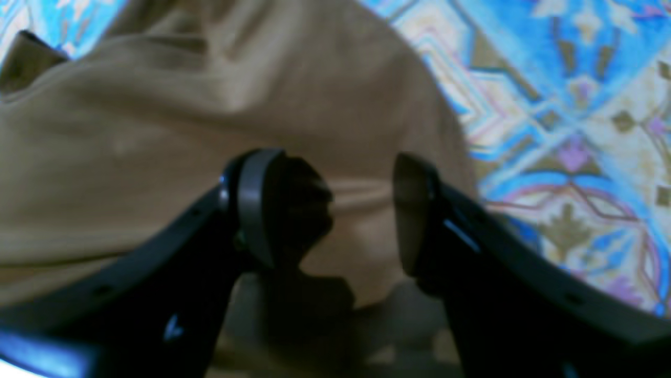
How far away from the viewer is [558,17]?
11.1cm

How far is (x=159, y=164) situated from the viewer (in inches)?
4.59

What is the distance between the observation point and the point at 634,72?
0.106 metres

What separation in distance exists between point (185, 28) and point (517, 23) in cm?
13.9

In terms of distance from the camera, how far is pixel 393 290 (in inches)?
3.96

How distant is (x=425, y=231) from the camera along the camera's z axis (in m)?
0.084

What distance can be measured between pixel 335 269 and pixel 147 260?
0.197ft

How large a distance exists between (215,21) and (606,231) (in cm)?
17.6

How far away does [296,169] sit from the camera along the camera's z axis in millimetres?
108

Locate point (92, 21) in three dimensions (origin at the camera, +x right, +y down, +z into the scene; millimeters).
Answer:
(-125, -86, 146)

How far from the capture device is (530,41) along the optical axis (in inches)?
4.39

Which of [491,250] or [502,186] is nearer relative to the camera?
[491,250]

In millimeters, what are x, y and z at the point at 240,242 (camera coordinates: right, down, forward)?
(-29, 17, 89)

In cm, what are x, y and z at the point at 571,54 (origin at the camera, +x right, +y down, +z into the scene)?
(9.1, -5.2, 10.9)

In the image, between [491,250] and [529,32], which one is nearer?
[491,250]

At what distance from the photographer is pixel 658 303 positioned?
99mm

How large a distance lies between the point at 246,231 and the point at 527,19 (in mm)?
132

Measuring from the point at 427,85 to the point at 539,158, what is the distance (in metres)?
0.051

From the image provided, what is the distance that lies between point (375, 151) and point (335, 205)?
0.024 metres

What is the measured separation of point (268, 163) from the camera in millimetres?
85
